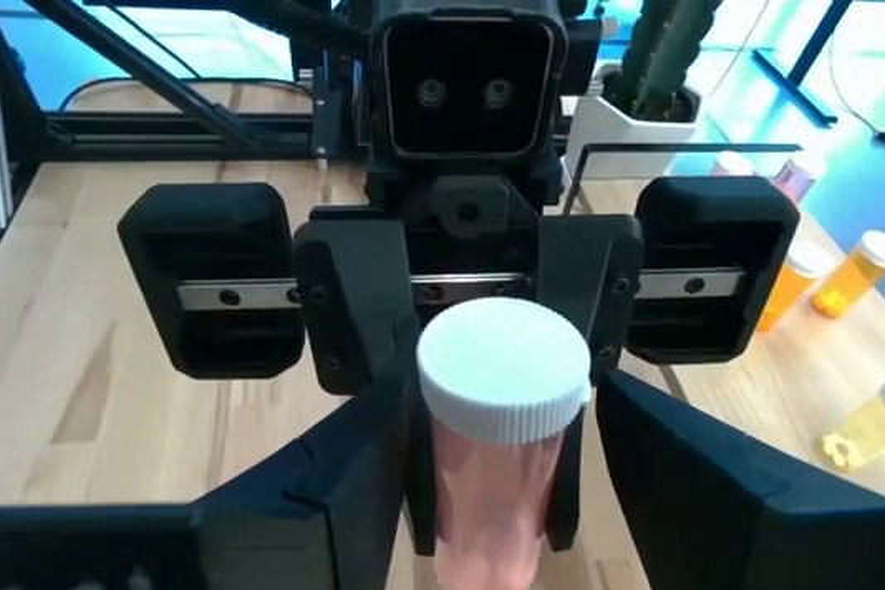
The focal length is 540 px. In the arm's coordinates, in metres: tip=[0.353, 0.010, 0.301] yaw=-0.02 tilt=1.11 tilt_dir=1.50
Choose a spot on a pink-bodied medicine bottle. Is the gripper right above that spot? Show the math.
Pink-bodied medicine bottle: at (504, 355)
Going straight down, the gripper lands at: (512, 390)
Error right in the image ≈ -0.006 m
Error up in the image ≈ -0.008 m, after correcting for the viewing angle (in raw pixels, the point is above the landing spot)
Image right, in the arm's axes = (cos(yaw), sin(yaw)) = (cos(-0.02), sin(-0.02)) = (1.000, -0.020)
Image up, in the arm's axes = (-sin(yaw), cos(yaw)) = (0.020, 1.000)
Move = error right × image right + error up × image up = -0.006 × (1.000, -0.020) + (-0.008) × (0.020, 1.000) = (-0.006, -0.008) m
New position = tip + move = (0.353, 0.010) + (-0.006, -0.008) = (0.347, 0.002) m
Length of the move = √((-0.006)² + (-0.008)²) = 0.010 m
Lined up (within 0.02 m)? 0.010 < 0.02, so yes
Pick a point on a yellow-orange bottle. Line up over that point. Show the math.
Yellow-orange bottle: at (875, 257)
Going straight down, the gripper lands at: (512, 390)
Error right in the image ≈ 0.264 m
Error up in the image ≈ 0.189 m
Image right, in the arm's axes = (cos(yaw), sin(yaw)) = (cos(-0.02), sin(-0.02)) = (1.000, -0.020)
Image up, in the arm's axes = (-sin(yaw), cos(yaw)) = (0.020, 1.000)
Move = error right × image right + error up × image up = 0.264 × (1.000, -0.020) + 0.189 × (0.020, 1.000) = (0.268, 0.184) m
New position = tip + move = (0.353, 0.010) + (0.268, 0.184) = (0.621, 0.194) m
Length of the move = √(0.268² + 0.184²) = 0.325 m
Lined up already (within 0.02 m)? 0.325 ≥ 0.02, so no
